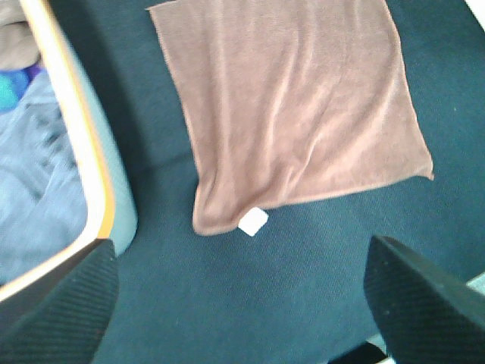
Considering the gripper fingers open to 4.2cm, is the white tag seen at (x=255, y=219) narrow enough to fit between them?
yes
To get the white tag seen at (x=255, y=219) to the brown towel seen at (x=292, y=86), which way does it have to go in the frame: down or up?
up
